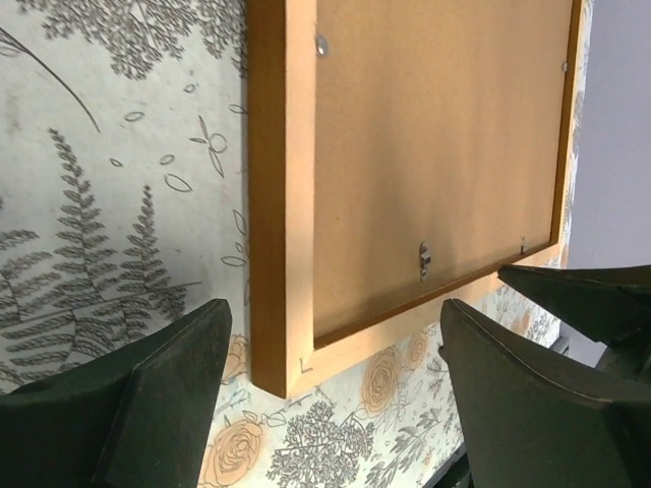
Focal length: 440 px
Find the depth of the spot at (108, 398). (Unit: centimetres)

It's roughly 7.2 centimetres from the lens.

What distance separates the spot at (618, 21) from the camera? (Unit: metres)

Looks like 0.599 metres.

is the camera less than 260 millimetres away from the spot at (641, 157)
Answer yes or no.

No.

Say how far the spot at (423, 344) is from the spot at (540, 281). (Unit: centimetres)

It's about 8.5 centimetres.

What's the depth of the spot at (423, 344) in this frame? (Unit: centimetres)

29.2 centimetres or so.

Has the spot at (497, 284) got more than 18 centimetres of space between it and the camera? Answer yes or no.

Yes.

